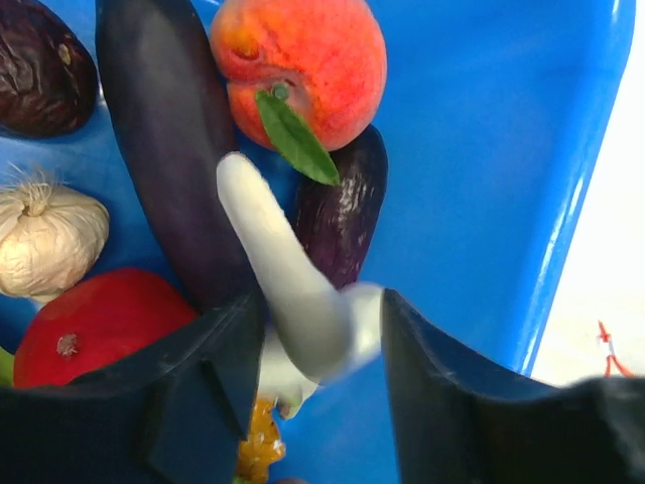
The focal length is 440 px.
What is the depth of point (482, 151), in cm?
18.3
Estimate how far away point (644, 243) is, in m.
0.40
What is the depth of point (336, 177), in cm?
18.3
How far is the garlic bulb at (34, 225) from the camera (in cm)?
15.7
